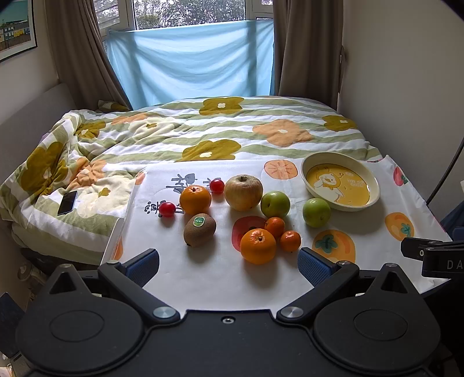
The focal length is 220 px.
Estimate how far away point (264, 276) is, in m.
0.320
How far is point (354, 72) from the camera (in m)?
1.084
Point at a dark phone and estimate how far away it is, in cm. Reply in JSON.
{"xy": [66, 206], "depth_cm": 70.1}
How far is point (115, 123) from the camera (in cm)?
112.4
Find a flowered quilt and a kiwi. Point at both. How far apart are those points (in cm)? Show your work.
Flowered quilt: at (97, 155), depth ≈ 97.3 cm
Kiwi: at (200, 228), depth ≈ 35.2 cm
Gap across the image ≈ 70.5 cm
Depth gap = 97.3 - 35.2 = 62.1 cm
Straight-line distance = sqrt(gap across the image^2 + depth gap^2) = sqrt(70.5^2 + 62.1^2) = 94.0 cm
